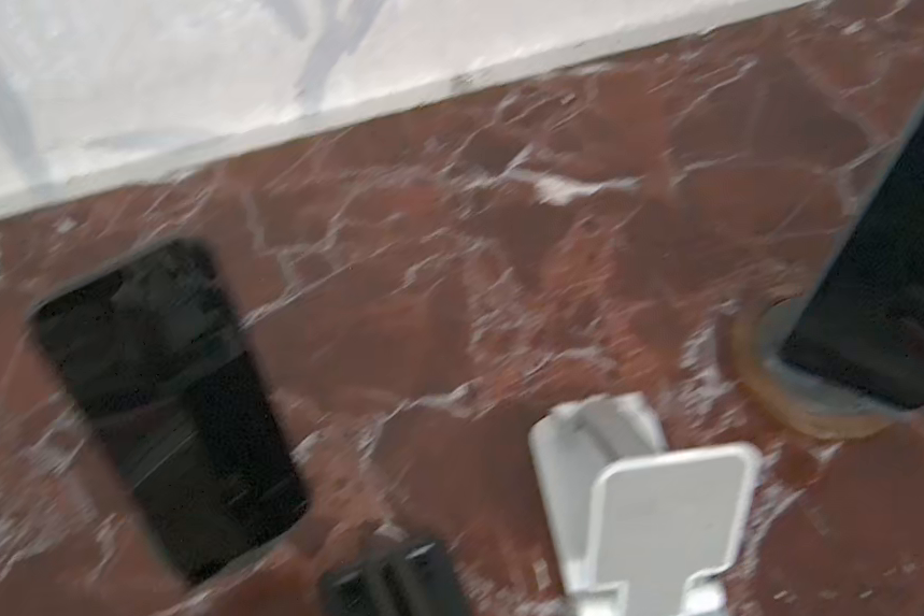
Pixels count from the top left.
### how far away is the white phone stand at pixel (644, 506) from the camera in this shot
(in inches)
about 11.7 inches

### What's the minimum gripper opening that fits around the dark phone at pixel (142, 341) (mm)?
about 66 millimeters

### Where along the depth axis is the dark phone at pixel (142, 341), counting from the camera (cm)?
about 27.2 centimeters

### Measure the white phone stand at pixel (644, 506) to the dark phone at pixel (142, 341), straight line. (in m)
about 0.208 meters

